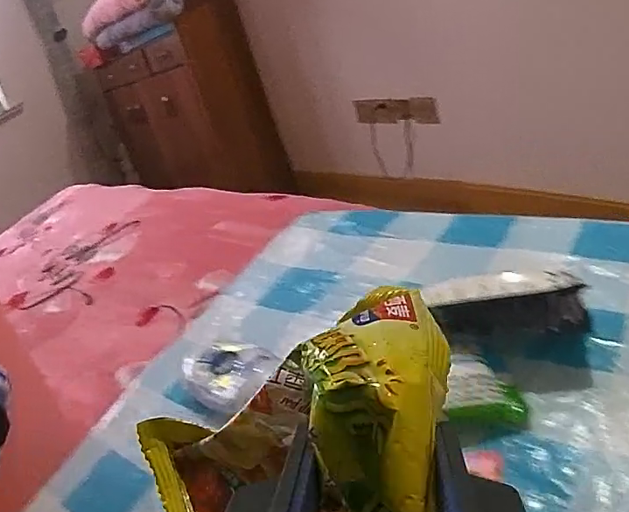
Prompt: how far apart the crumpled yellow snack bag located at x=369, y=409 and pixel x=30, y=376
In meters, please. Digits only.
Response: 0.355

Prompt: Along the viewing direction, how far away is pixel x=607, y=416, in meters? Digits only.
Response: 0.246

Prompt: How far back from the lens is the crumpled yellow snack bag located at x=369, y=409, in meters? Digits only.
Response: 0.105

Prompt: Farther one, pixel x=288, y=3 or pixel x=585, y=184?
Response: pixel x=288, y=3

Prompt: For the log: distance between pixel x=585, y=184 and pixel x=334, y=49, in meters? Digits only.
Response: 0.971

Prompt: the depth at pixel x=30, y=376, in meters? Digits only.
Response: 0.368

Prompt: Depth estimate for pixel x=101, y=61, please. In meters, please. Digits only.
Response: 2.358

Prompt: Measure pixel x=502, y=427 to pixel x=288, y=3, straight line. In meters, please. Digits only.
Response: 1.890

